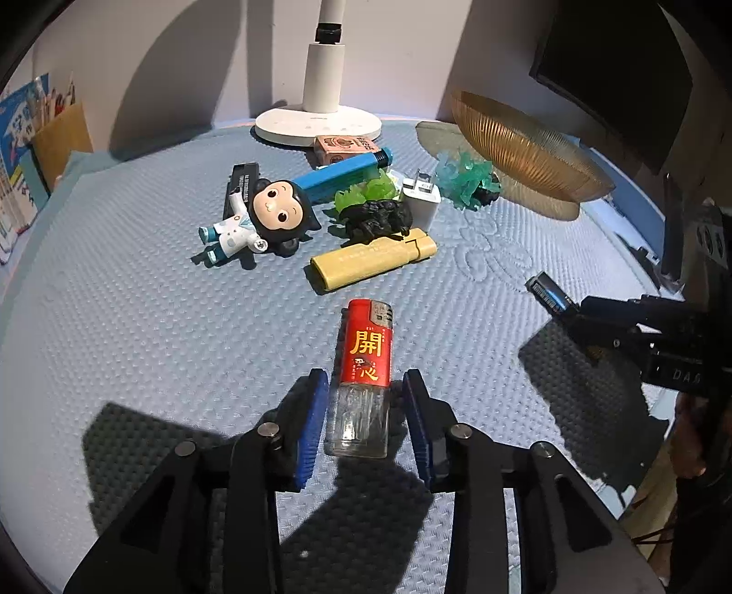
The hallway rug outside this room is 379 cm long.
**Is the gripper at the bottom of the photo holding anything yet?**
Nothing clearly; its jaws are open around a lighter

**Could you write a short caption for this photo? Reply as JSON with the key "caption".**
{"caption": "A robot gripper reaches for a red and clear lighter on a cloth-covered table of small objects"}

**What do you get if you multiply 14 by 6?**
84

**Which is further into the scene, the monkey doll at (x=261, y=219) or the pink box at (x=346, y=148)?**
The pink box sits farther back.

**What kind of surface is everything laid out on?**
The things are on a table covered with a pale blue-grey, textured cloth.

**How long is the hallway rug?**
379 cm

